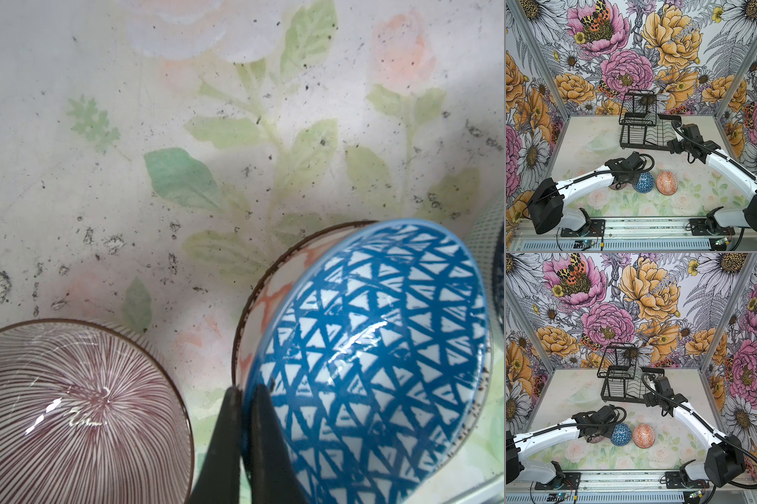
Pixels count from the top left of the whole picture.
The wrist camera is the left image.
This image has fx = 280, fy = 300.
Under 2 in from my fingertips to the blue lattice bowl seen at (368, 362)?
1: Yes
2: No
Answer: 2: No
